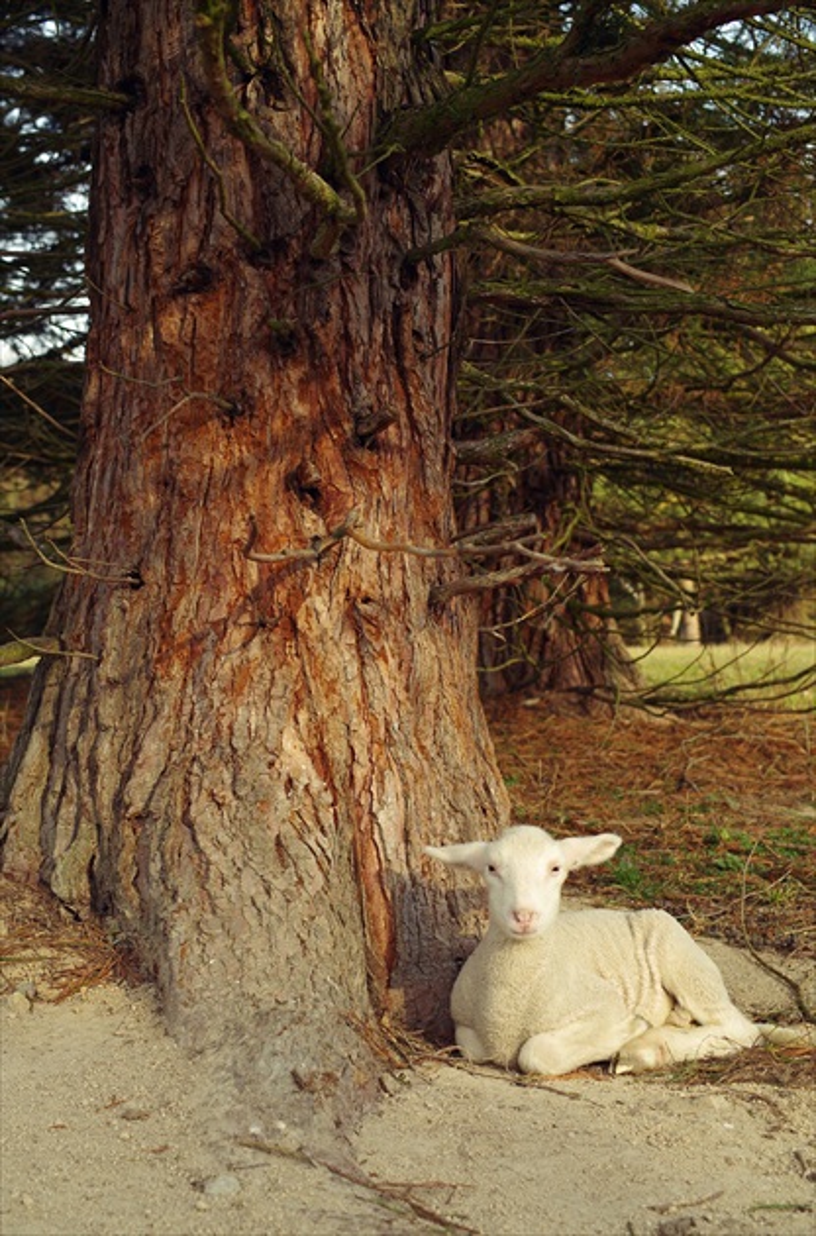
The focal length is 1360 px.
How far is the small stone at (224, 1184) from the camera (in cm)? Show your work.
Edge pixels: (204, 1184), (241, 1184)
True size ≈ 10.1 cm
Size in the image = 241 - 204 = 37 px
Depth = focal length * true size / size in the image = 1360 * 10.1 / 37 = 371.2 cm
